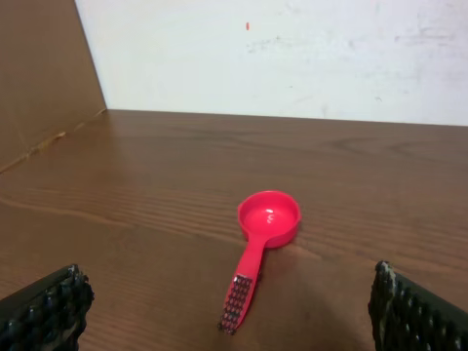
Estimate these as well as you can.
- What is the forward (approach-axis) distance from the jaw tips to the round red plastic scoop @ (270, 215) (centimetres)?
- 22.7 centimetres.
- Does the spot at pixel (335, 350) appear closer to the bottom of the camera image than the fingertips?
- Yes.
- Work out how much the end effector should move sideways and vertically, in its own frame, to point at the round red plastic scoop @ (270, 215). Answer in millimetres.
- Right 42 millimetres, down 124 millimetres.
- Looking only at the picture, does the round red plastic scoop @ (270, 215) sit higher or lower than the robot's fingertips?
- Higher.
